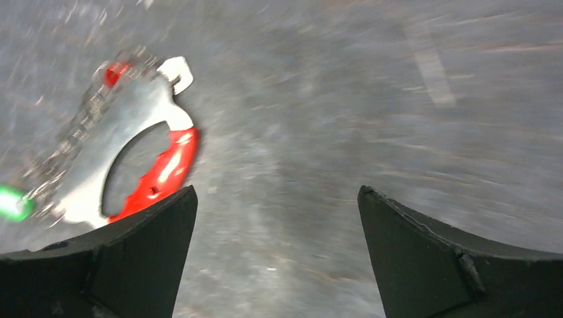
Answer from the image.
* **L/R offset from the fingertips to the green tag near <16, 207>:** left 22.9 cm
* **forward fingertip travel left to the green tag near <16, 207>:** 4.4 cm
